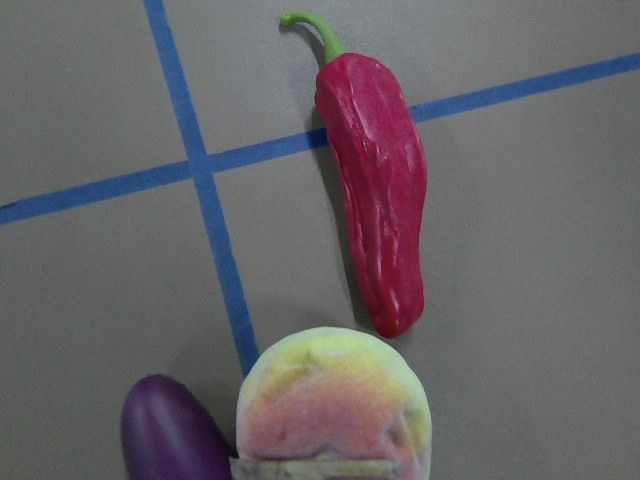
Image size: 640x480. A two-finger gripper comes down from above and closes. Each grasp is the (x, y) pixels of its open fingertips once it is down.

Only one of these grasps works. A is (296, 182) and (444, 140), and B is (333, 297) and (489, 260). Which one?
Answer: A

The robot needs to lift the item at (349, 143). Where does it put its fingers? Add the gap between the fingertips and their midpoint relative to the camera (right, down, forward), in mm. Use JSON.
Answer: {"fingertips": [[319, 207], [437, 184]], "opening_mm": 62, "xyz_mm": [30, -21, 233]}

